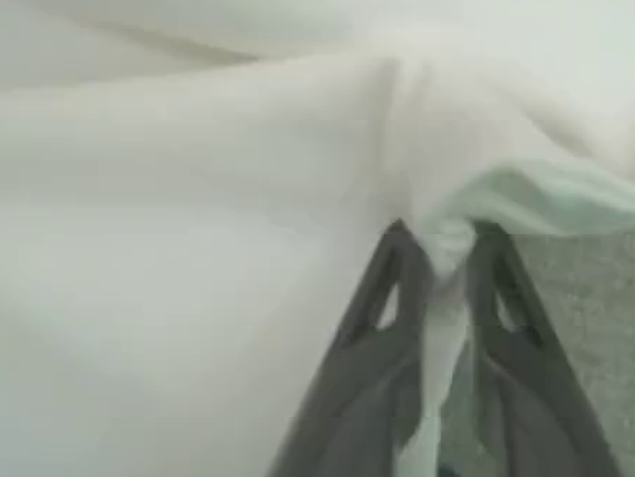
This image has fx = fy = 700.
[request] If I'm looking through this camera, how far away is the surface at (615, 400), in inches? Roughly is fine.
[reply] 4
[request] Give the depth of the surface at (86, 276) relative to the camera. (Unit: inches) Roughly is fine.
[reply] 5
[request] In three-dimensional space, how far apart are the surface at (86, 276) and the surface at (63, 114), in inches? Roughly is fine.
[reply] 1
